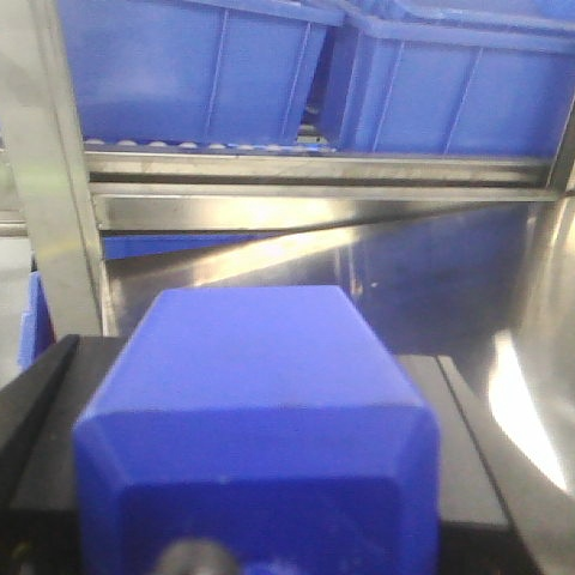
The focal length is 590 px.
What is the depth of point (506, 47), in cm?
65.9
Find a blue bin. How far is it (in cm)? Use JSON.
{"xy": [169, 71], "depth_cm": 62.6}
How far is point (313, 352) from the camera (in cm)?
8.8
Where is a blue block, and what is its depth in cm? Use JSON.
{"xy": [254, 424], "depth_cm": 6.9}
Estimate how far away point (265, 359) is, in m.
0.086
